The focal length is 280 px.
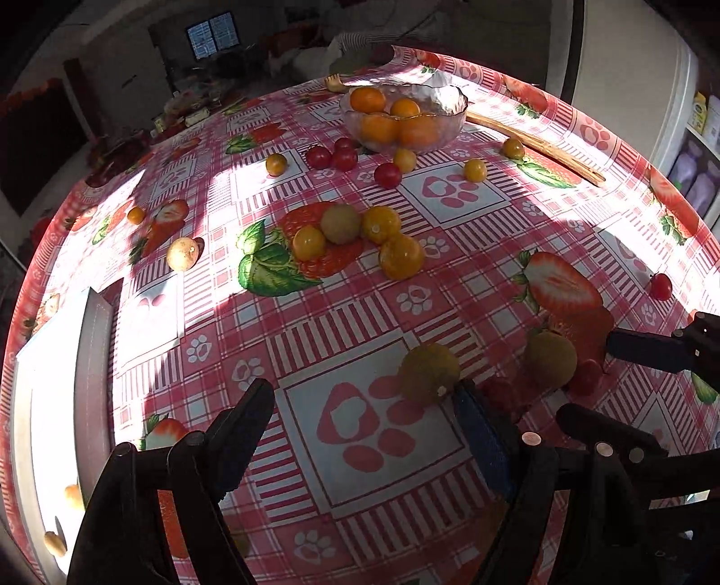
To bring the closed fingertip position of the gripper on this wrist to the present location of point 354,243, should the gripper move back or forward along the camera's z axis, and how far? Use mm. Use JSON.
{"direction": "forward", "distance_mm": 42}

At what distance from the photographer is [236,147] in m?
0.29

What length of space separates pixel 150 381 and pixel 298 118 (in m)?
0.36

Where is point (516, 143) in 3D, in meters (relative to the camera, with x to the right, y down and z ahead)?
(0.149, -0.159, 0.205)

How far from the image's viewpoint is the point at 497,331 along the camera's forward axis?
0.433 feet

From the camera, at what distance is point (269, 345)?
0.14 m

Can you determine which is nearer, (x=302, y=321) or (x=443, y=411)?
(x=443, y=411)

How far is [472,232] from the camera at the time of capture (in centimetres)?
16.9

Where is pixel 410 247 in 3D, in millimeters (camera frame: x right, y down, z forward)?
(24, -31, 139)

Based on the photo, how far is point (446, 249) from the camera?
16.2cm

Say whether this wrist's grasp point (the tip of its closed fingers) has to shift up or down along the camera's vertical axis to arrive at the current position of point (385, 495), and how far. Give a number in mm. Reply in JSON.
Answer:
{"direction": "down", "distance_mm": 45}

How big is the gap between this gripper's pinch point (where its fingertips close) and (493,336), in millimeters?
70

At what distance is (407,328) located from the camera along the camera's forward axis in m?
0.14

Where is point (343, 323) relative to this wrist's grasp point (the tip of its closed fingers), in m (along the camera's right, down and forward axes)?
(-0.010, -0.026, 0.014)

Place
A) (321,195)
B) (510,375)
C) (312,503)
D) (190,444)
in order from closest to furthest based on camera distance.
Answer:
(190,444) → (312,503) → (510,375) → (321,195)

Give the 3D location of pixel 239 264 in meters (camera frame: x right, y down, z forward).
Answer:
(-0.084, -0.029, 0.176)

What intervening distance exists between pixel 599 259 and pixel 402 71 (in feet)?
1.73

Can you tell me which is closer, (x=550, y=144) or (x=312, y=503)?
(x=312, y=503)

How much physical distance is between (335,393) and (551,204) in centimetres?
21.6

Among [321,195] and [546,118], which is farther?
[546,118]

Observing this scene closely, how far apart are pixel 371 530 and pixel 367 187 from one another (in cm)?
22.0

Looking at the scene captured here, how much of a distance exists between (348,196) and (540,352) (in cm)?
16.7

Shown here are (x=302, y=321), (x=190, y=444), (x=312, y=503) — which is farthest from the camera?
(x=302, y=321)

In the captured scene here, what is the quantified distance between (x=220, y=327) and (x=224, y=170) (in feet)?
0.69

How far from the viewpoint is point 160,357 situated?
14.4cm

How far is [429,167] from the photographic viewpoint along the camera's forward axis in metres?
0.21

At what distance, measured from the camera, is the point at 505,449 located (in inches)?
2.62
